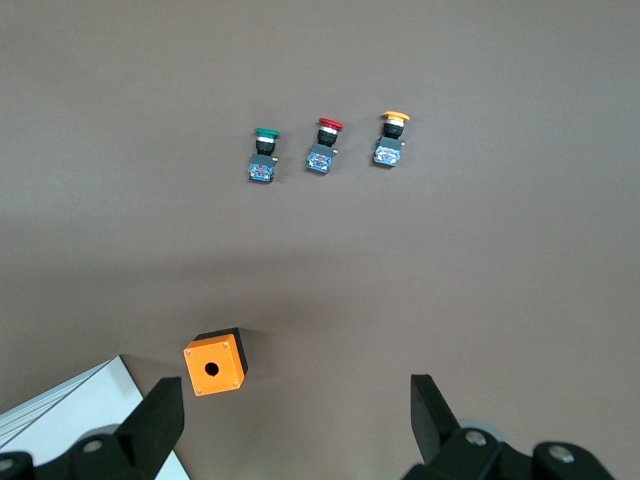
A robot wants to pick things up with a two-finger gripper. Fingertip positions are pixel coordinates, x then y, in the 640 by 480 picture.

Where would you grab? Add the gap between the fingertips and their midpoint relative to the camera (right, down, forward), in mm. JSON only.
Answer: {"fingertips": [[248, 153], [285, 159]], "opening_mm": 59, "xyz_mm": [-86, -132, 601]}

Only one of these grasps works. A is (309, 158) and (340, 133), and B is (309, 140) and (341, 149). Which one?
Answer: B

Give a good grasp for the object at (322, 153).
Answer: [[307, 141], [341, 152]]

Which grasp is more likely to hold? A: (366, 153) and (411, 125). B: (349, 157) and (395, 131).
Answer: A

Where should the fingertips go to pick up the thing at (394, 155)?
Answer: [[373, 135], [407, 144]]

